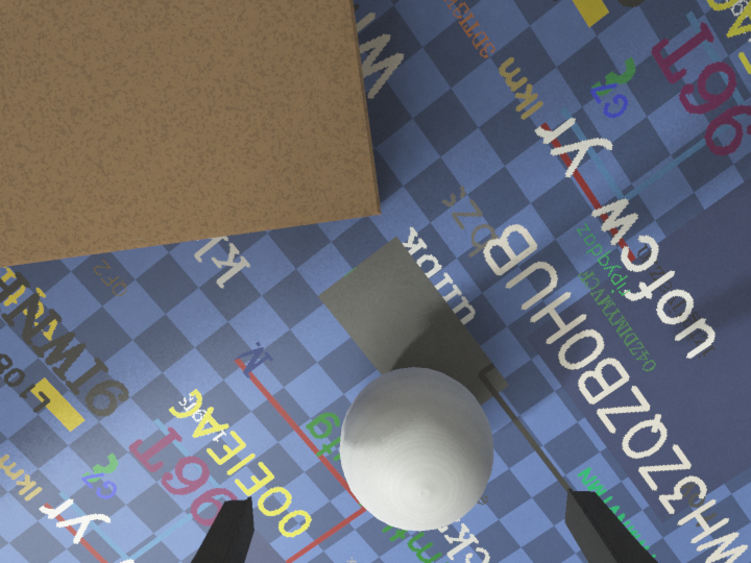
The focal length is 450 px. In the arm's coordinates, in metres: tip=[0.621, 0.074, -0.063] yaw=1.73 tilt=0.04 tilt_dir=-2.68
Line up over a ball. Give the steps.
Ball: pixel (416, 448)
Going straight down, the gripper lands at: (409, 501)
Offset right in the image: about 0.002 m
Offset up in the image: about 0.012 m
Image right, in the arm's axes = (cos(yaw), sin(yaw)) = (cos(1.73), sin(1.73)) = (-0.159, 0.987)
Image up, in the arm's axes = (-sin(yaw), cos(yaw)) = (-0.987, -0.159)
Move = offset right * image right + offset up * image up = 0.002 * (-0.159, 0.987) + 0.012 * (-0.987, -0.159) = (-0.012, 0.000) m
Target = tip + move = (0.621, 0.074) + (-0.012, 0.000) = (0.609, 0.074) m
Length of the move = sqrt((-0.012)^2 + 0.000^2) = 0.012 m
Lined up to begin with (within 0.02 m)? 0.012 < 0.02, so yes
